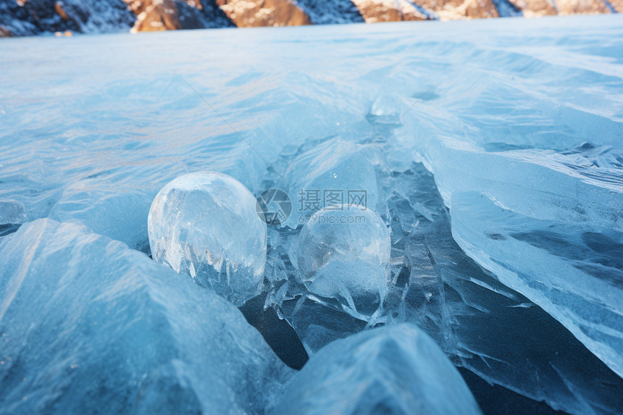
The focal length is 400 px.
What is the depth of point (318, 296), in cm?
82.6
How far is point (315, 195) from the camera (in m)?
1.152
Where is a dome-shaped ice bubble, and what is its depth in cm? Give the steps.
Position in the image: (210, 234)
Edge pixels: (169, 183), (258, 292)
Apparent size = sqrt((258 - 169)^2 + (292 - 183)^2) = 141 px
Physical size: about 28.0 cm
Distance = focal length * physical size / apparent size = 400 * 28.0 / 141 = 79.4 cm
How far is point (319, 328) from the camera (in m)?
0.756
